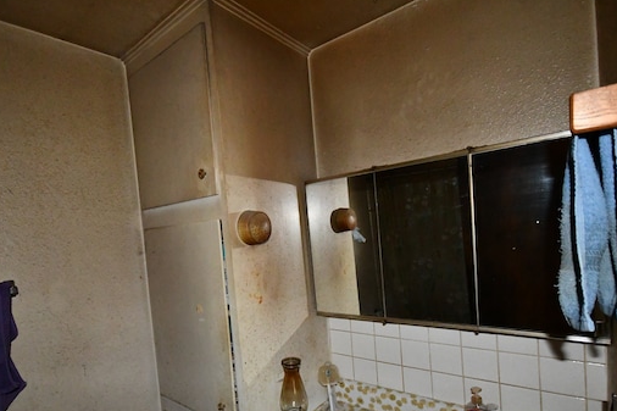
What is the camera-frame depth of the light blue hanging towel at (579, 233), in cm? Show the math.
Edge pixels: (585, 137), (578, 331)
Real span across the line of sight ≈ 30.2 cm
Span in pixels = √((585 − 578)² + (331 − 137)²) = 194 px
Focal length ≈ 310 px
Distance from the camera = focal length × real span ÷ span in pixels = 310 × 30.2 ÷ 194 = 48.3 cm
